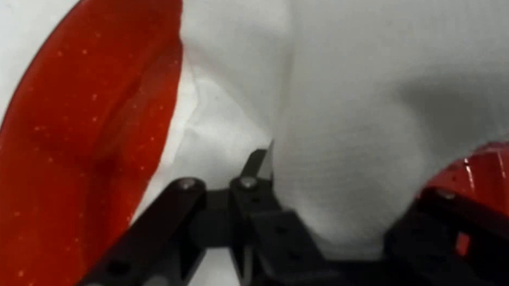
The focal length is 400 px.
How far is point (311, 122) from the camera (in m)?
0.109
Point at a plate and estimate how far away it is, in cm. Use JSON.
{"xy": [59, 142], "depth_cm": 16.1}
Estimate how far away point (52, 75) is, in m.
0.160
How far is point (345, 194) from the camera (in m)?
0.106
